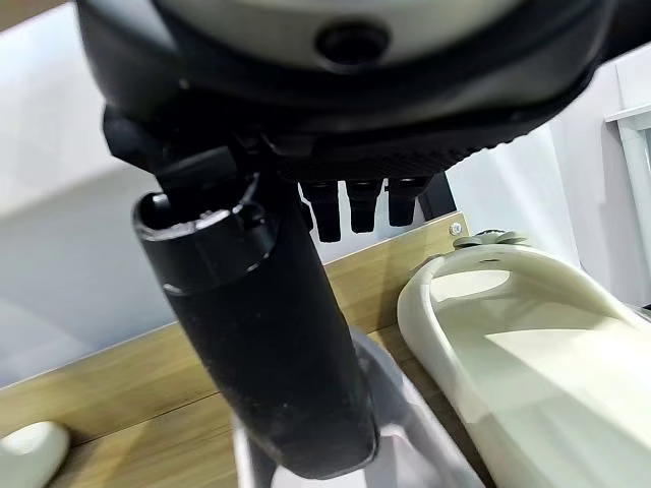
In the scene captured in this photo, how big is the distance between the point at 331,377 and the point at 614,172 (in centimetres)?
112.5

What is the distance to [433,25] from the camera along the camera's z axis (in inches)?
1.56

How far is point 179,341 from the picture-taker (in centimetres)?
26.7

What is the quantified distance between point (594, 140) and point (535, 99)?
1072 millimetres

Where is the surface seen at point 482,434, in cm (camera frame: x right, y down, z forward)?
(7.3, 8.4, 14.0)

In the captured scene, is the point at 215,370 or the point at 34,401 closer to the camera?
the point at 215,370

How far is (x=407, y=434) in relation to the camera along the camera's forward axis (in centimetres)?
17.0

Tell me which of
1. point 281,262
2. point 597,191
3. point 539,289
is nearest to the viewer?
point 281,262

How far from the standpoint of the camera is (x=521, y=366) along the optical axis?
16.9cm

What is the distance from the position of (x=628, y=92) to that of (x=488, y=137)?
41.78 inches

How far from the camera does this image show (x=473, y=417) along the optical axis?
14.7 cm

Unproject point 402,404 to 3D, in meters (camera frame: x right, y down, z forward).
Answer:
(0.039, 0.076, 0.153)

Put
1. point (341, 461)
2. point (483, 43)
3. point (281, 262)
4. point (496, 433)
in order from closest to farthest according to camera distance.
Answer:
point (483, 43), point (281, 262), point (341, 461), point (496, 433)

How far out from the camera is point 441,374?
0.17 metres

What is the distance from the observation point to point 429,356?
0.18 meters

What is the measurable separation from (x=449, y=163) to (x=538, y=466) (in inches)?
5.30

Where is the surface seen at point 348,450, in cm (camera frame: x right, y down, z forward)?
(0.7, 5.6, 8.5)

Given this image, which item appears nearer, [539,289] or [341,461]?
[341,461]

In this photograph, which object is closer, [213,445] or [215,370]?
[215,370]

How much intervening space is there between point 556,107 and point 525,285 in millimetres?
199

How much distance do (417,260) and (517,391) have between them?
0.13 m

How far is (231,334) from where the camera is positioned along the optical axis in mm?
63

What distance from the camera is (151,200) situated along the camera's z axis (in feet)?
0.20
